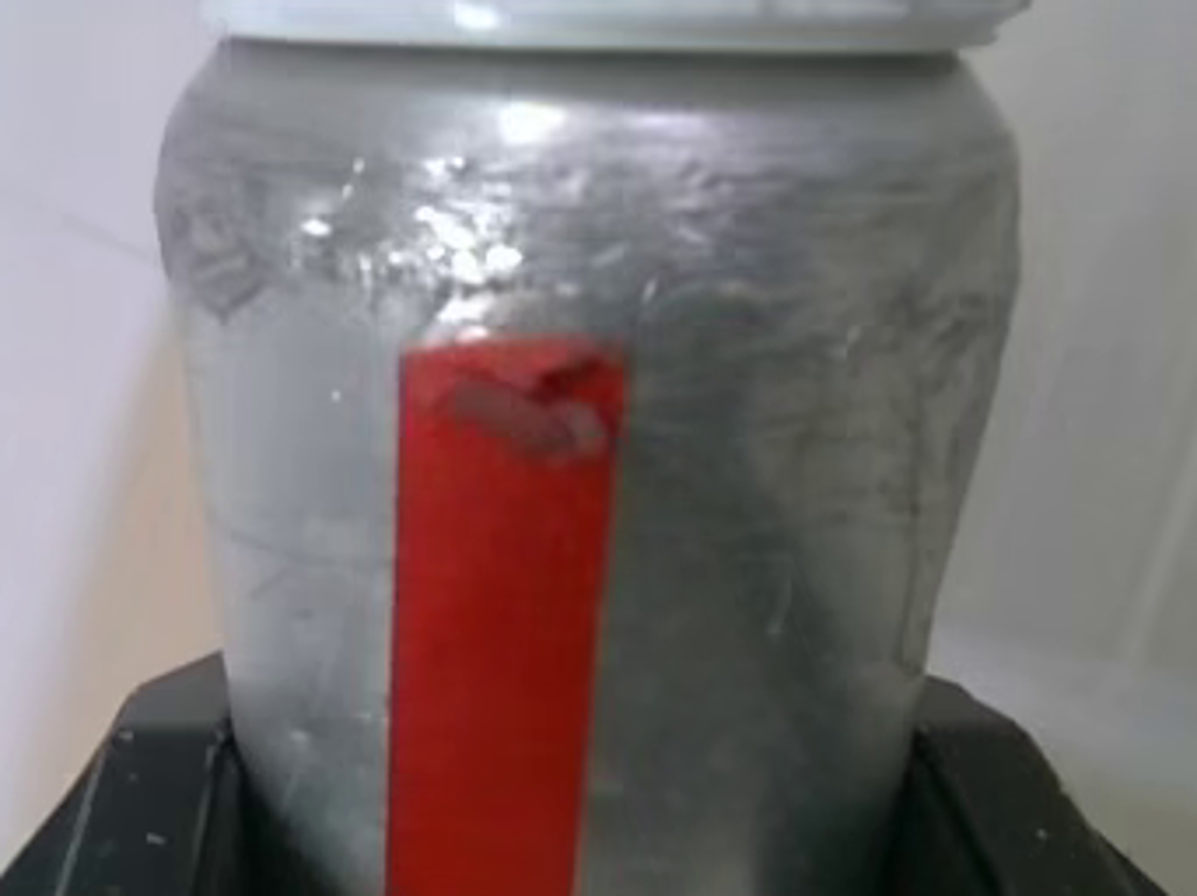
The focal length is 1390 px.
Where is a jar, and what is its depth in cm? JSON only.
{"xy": [582, 715], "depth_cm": 6.3}
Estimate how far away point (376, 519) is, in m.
0.063
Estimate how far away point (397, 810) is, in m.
0.068
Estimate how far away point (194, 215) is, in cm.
6.6
